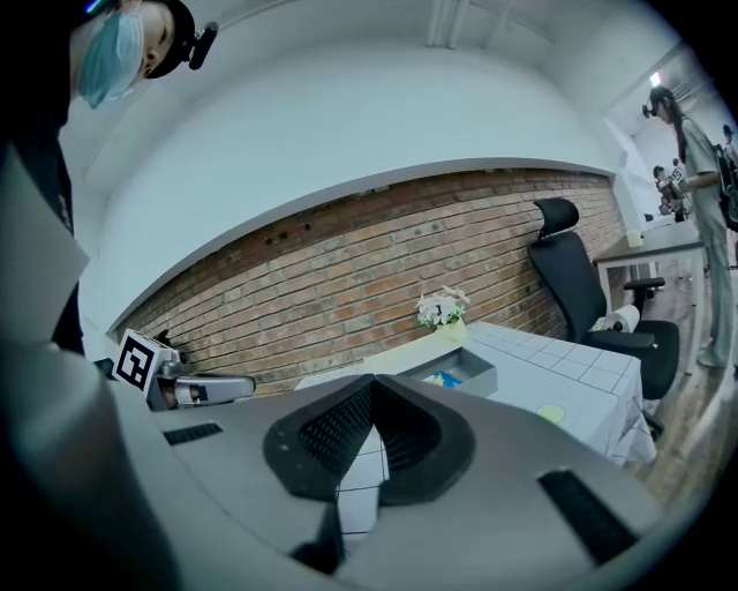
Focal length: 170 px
Please tell me the depth of the spot at (497,383) as seen from the camera. Answer in mm. Number only.
Answer: 269
Please give distance of the spot at (497,383) from the spot at (458,260). Answer in mm. Number only.
Answer: 564
How far does the spot at (458,260) lie from the point of view of this shot, in mm? Number only.
Answer: 713
Distance from the spot at (257,343) to the spot at (360,216), in mm? Number only.
Answer: 750
From this vantage point, how far off is the spot at (257,343), in mm? Number only.
Answer: 719
Distance of the spot at (516,384) from the lens, in mm? Number only.
Answer: 260
